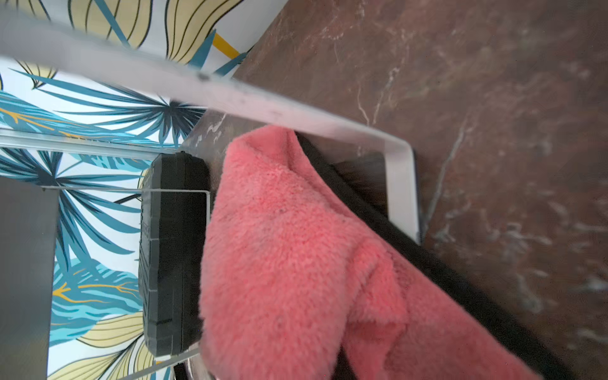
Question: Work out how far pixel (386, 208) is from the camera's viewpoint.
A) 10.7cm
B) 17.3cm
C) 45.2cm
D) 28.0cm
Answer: A

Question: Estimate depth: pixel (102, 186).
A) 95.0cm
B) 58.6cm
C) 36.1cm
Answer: B

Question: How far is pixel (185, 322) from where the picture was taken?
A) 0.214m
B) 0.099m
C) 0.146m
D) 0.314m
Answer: D

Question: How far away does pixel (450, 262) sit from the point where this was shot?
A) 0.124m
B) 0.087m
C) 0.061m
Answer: B

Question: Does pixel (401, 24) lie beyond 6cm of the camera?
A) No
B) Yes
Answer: B

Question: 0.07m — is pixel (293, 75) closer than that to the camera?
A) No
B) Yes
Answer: A

